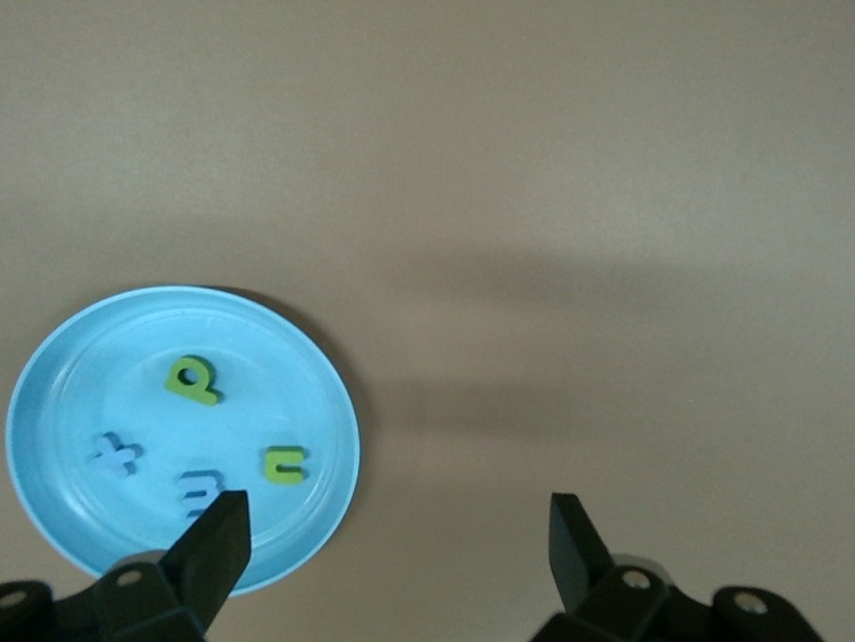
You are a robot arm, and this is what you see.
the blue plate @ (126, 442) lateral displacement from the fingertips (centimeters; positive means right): -18.0
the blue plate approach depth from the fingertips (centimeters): 15.4
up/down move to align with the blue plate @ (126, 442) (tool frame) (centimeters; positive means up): -2.3
